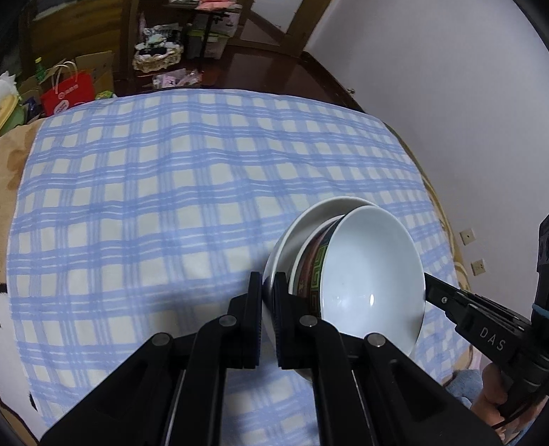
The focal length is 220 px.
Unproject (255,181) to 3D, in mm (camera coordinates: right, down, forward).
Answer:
(-26, -56, 292)

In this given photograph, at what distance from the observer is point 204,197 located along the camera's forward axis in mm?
260

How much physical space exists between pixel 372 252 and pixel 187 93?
38.1cm

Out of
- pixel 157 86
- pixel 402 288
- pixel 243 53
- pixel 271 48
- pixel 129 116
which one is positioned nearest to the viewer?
pixel 402 288

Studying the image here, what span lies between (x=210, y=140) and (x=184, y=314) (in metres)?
0.237

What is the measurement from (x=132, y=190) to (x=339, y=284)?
0.259m

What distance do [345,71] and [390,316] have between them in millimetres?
1891

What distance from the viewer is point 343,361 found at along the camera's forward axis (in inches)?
2.15

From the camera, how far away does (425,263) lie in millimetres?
362

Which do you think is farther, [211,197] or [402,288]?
[211,197]

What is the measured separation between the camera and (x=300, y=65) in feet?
5.522

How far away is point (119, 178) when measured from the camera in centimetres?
23.2

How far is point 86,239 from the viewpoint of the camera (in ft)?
0.599

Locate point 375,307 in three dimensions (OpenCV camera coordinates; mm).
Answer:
(82, 69, 155)

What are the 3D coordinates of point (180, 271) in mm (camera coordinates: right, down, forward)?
(-100, 52, 213)

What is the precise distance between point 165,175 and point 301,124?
0.887 ft

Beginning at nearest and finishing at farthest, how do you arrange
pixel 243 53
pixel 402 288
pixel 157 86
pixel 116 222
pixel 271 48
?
1. pixel 402 288
2. pixel 116 222
3. pixel 157 86
4. pixel 243 53
5. pixel 271 48

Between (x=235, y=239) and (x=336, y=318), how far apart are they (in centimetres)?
14.9

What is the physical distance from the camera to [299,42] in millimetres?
1553

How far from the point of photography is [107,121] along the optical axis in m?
0.250

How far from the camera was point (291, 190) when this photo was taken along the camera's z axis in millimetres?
304

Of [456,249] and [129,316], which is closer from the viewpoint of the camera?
[129,316]
